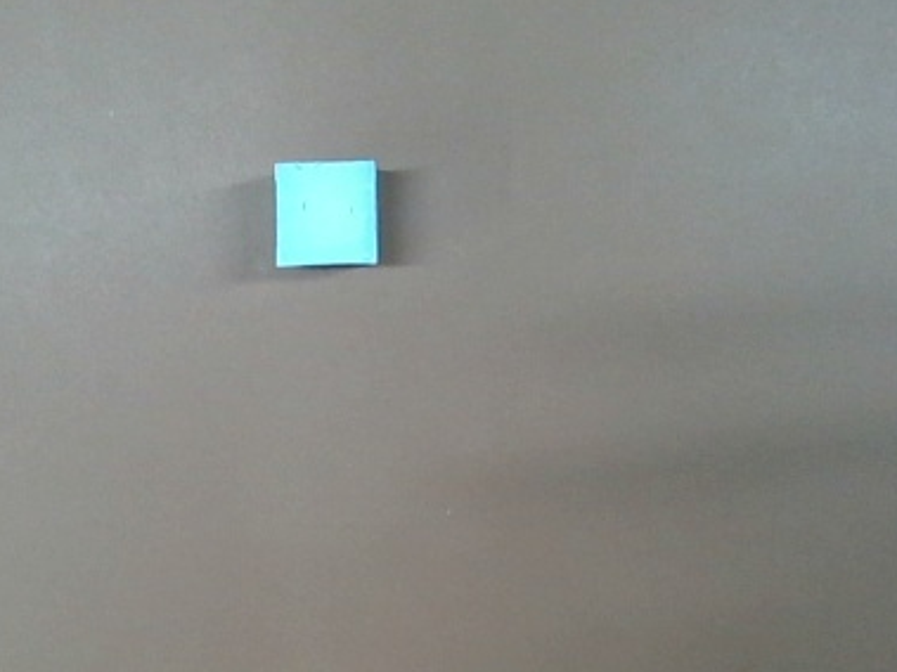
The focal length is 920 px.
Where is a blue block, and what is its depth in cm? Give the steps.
Position in the image: (325, 197)
Endpoints: (326, 162), (326, 263)
Apparent size = 263 − 162 = 101 px
Real size ≈ 5.8 cm
Depth = focal length × real size / apparent size = 920 × 5.8 / 101 = 52.8 cm
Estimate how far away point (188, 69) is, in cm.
57.7
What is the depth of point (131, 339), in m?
0.620
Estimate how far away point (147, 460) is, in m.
0.639
